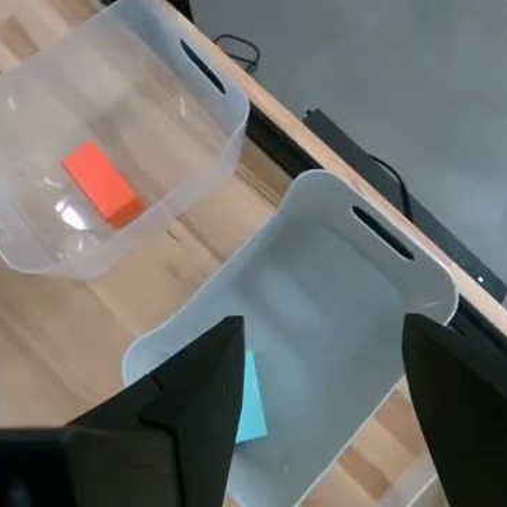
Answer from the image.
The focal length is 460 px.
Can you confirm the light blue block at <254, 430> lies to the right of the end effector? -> no
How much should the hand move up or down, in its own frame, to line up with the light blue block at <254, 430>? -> down 6.8 in
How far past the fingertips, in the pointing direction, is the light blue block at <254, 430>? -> 6.4 in
